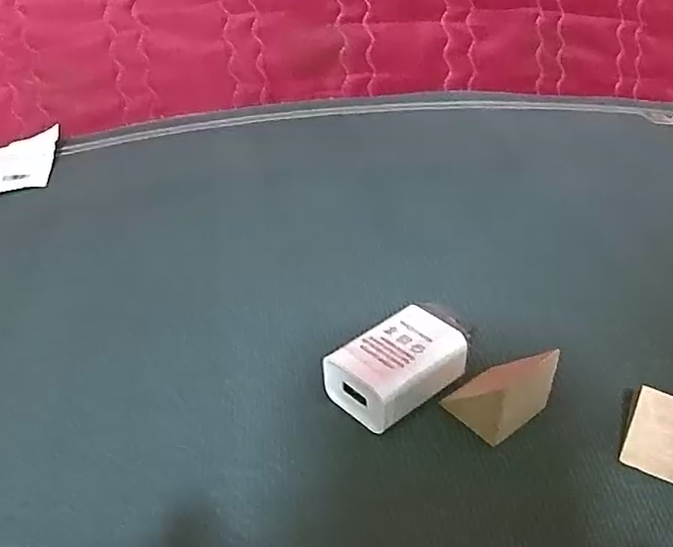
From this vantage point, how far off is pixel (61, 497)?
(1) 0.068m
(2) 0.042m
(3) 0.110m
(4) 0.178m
4
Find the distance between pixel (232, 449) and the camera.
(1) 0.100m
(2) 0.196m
2
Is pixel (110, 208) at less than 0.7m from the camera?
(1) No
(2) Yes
2
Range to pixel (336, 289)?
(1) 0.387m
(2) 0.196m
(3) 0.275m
3
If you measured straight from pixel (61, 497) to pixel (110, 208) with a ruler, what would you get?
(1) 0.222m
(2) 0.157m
1
